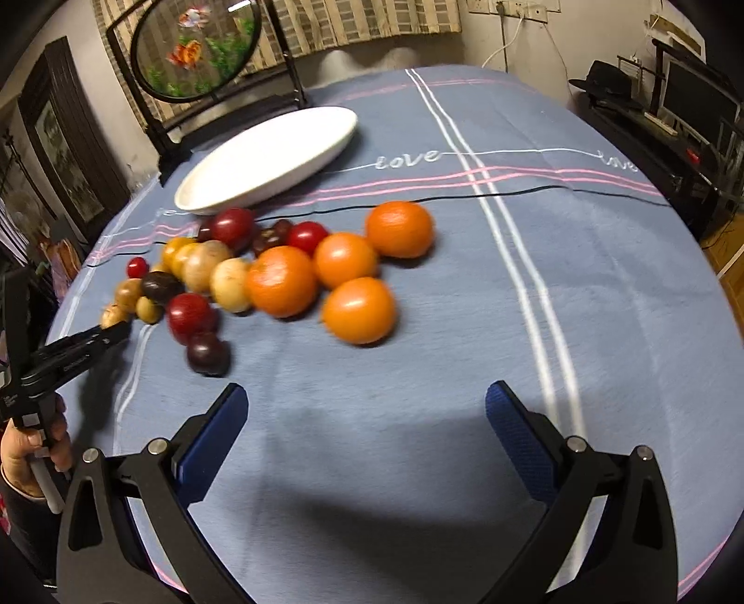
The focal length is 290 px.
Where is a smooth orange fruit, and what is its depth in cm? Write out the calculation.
Pixel: (357, 313)
Edge pixels: (328, 329), (391, 294)
Span in the image = sqrt((391 - 328)^2 + (329 - 294)^2) = 72 px
Real span: about 3.8 cm
Depth = focal length * real span / span in the image = 290 * 3.8 / 72 = 15.3 cm
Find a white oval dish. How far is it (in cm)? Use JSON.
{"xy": [288, 147], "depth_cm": 34.6}
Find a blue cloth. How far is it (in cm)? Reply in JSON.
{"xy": [368, 479], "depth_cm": 11.6}
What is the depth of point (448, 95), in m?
0.34
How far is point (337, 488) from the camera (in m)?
0.12
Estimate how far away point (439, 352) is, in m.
0.15
